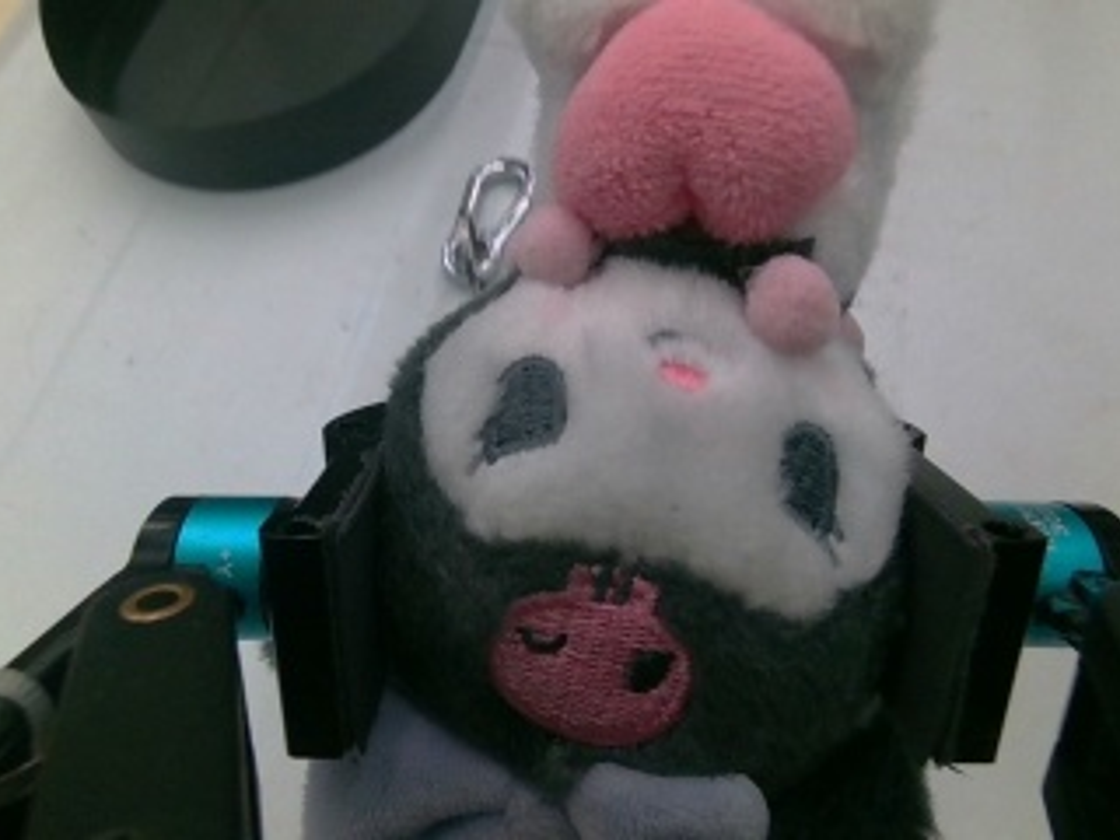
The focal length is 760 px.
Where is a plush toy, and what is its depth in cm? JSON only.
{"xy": [645, 453], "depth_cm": 6.1}
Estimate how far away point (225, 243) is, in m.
0.259
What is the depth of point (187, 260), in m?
0.258
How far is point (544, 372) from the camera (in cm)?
6.6
